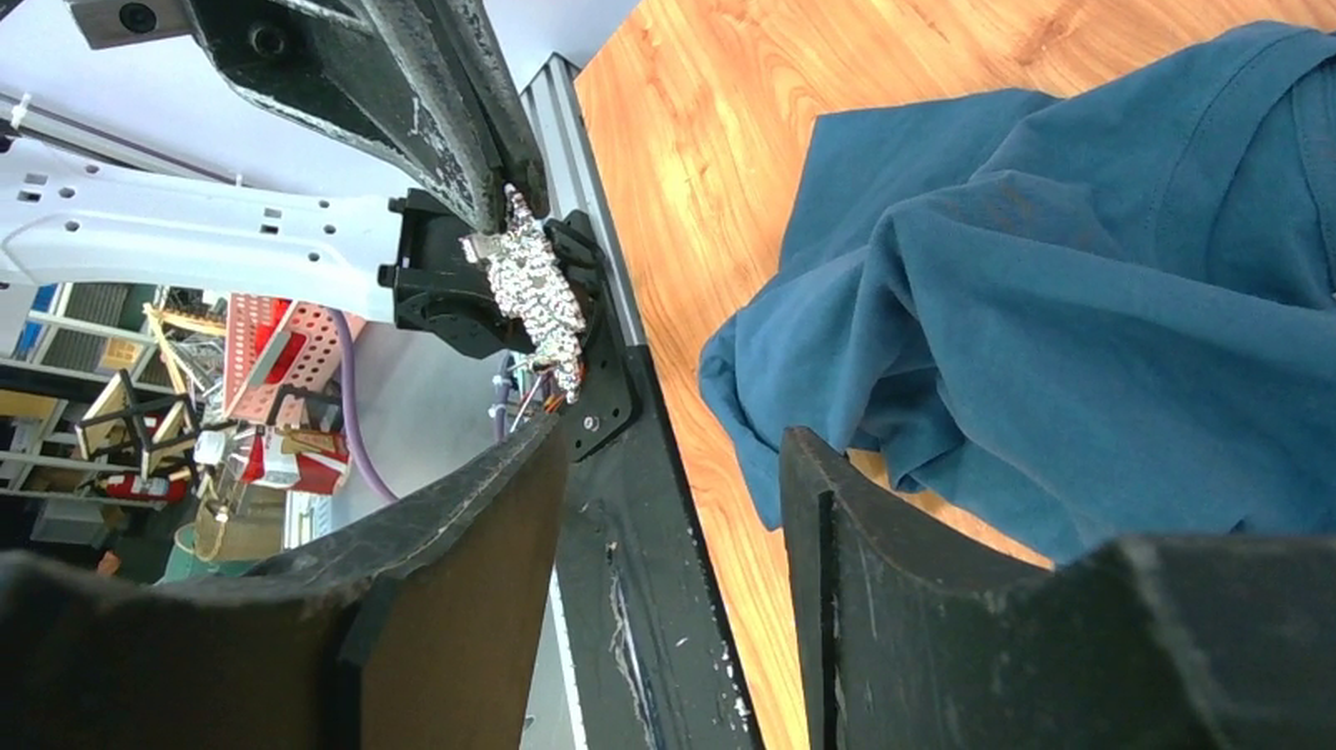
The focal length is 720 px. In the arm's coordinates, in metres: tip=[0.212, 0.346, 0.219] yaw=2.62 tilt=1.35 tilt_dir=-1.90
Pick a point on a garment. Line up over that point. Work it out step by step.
Garment: at (1045, 318)
Going straight down, the gripper lands at: (1012, 538)
Gap right in the picture ≈ 0.052 m
Gap up in the picture ≈ 0.045 m
Picture right, in the arm's axes = (cos(yaw), sin(yaw)) = (cos(2.62), sin(2.62)) = (-0.867, 0.498)
Picture up, in the arm's axes = (-sin(yaw), cos(yaw)) = (-0.498, -0.867)
Move = gap right × picture right + gap up × picture up = 0.052 × (-0.867, 0.498) + 0.045 × (-0.498, -0.867) = (-0.067, -0.013) m
Goal = tip + move = (0.212, 0.346) + (-0.067, -0.013) = (0.145, 0.333) m
Length of the move = √((-0.067)² + (-0.013)²) = 0.068 m
Lined up before the move (within 0.02 m)? 0.068 ≥ 0.02, so no
